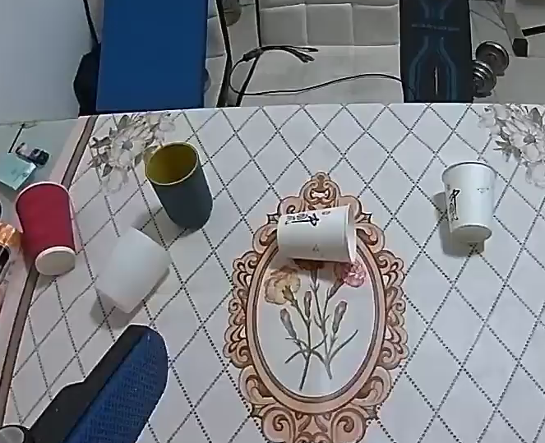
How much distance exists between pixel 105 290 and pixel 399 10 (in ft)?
3.505

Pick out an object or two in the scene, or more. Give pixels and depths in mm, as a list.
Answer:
- printed white paper cup [316,235]: 590 mm
- red ribbed paper cup [46,228]: 649 mm
- plain white cup [131,269]: 599 mm

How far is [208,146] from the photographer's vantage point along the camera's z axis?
773 mm

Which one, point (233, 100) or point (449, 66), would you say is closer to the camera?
point (233, 100)

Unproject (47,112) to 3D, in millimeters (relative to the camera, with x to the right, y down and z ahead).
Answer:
(-597, -265, 1202)

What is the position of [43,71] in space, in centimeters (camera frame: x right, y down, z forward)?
(-60.4, -36.3, 116.6)

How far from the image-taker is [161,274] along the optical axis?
2.078 feet

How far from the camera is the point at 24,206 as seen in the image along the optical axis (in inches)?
26.26

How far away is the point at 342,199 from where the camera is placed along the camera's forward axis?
68.1 cm

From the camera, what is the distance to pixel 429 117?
0.746m

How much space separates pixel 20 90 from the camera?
1.083 m

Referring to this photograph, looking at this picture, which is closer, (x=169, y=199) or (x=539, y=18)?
(x=169, y=199)

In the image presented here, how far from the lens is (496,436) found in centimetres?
47.0

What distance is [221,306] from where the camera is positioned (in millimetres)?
614

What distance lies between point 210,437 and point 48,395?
8.78 inches

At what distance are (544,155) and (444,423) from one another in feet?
1.408

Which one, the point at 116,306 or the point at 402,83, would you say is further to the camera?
the point at 402,83

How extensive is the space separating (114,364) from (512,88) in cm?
201.2
